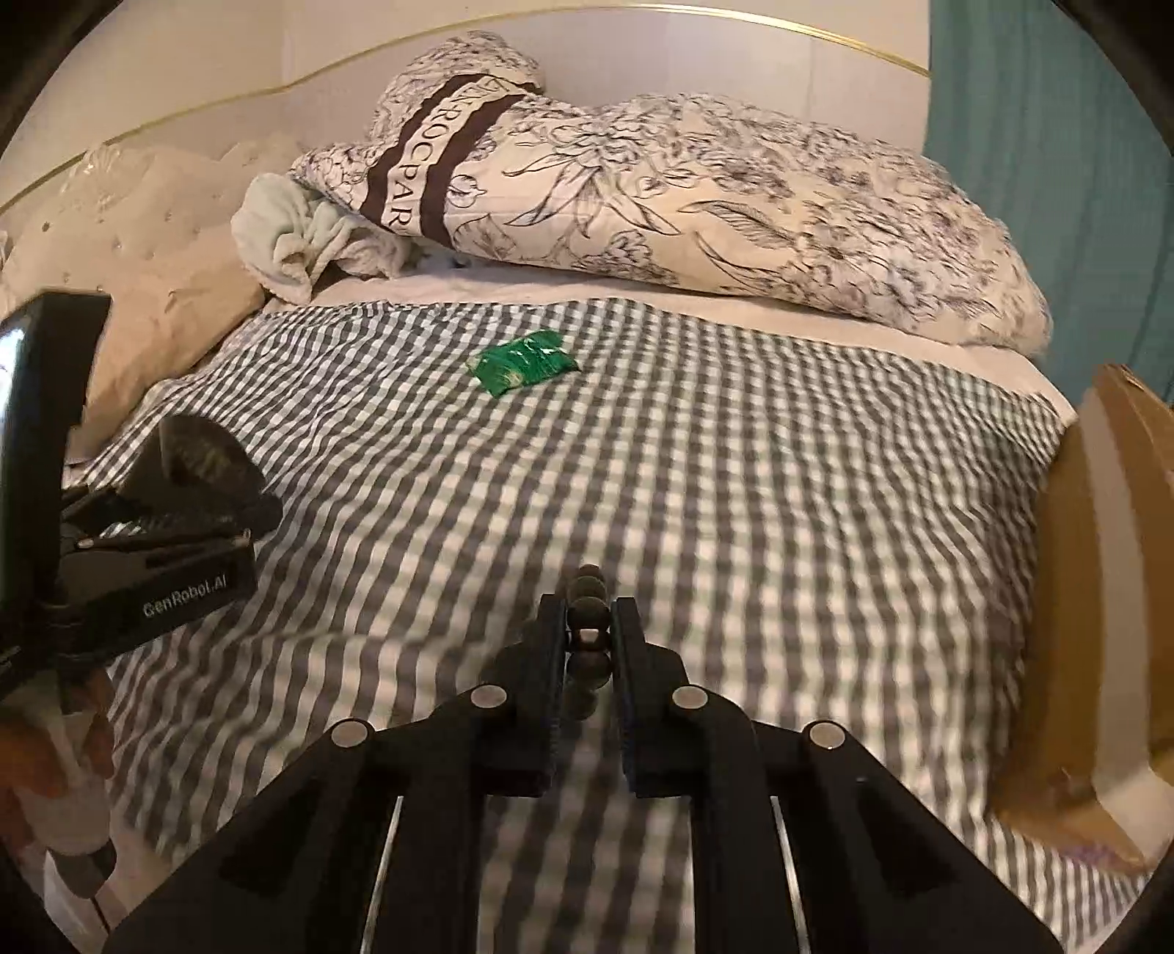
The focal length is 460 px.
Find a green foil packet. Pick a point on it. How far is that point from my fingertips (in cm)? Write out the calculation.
Where the fingertips would meet: pixel (590, 617), depth: about 12.9 cm
Green foil packet: pixel (523, 370), depth: about 34.2 cm
Ahead = object depth - fingertip depth = 34.2 - 12.9 = 21.3 cm
Right of the fingertips: about -5.0 cm
Down from the fingertips: about -13.0 cm
Distance = sqrt(ahead^2 + right^2 + down^2) = sqrt(21.3^2 + (-5.0)^2 + (-13.0)^2) = 25.4 cm
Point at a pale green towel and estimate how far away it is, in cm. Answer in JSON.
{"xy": [293, 243], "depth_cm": 48.7}
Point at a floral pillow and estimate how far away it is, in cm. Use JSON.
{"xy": [698, 197], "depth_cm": 39.6}
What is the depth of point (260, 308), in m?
0.524
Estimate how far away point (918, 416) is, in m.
0.310
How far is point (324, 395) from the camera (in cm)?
34.2
